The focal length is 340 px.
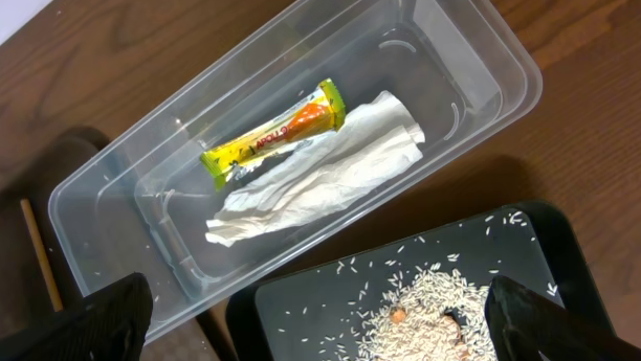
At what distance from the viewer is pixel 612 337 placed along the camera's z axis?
0.063 metres

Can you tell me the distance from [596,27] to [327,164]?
23.9cm

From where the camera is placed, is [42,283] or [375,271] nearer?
[375,271]

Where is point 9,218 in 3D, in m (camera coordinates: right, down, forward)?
(-0.361, 0.044, 0.384)

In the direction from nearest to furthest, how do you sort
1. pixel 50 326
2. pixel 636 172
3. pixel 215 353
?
pixel 50 326
pixel 636 172
pixel 215 353

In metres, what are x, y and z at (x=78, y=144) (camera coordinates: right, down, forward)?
(-0.268, -0.039, 0.366)

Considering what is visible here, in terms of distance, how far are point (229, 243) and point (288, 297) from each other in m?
0.075

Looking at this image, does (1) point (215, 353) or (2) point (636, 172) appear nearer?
(2) point (636, 172)

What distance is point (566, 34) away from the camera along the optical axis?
0.275 metres

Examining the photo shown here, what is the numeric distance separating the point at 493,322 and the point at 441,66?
240 millimetres

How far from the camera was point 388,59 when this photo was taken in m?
0.298

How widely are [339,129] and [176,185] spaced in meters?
0.173

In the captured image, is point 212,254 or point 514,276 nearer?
point 514,276

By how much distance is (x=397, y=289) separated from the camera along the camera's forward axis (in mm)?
292

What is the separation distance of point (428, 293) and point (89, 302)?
265 mm

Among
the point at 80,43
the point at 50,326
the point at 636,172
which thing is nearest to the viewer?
the point at 50,326

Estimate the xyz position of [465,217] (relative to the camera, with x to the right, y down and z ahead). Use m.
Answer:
(0.122, 0.031, 0.288)

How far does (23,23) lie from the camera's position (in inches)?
15.19

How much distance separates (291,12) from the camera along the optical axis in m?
0.222

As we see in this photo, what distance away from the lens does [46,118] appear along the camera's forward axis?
0.378 meters

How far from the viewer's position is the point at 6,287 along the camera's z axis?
38.2cm

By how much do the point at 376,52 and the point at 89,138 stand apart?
31.7 cm

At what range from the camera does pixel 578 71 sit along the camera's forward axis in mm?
273
